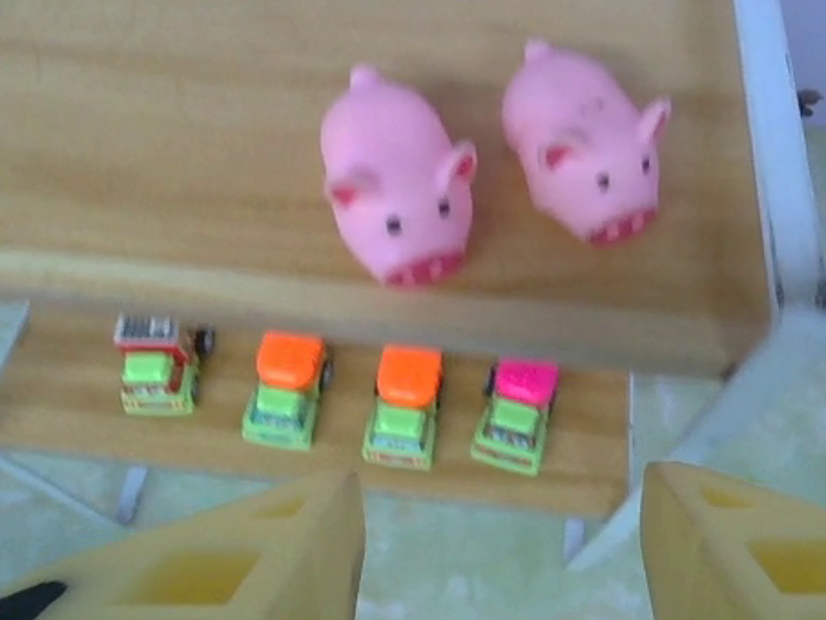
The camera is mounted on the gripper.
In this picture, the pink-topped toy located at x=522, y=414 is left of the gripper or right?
right
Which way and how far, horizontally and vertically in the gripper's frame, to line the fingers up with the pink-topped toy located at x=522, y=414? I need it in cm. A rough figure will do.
1 cm to the right, 12 cm down
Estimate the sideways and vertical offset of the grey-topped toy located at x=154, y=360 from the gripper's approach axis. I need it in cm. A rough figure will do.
14 cm to the left, 11 cm down
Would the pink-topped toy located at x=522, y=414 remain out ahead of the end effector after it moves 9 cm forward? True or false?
true
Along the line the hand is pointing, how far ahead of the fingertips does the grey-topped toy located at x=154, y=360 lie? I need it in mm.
178 mm
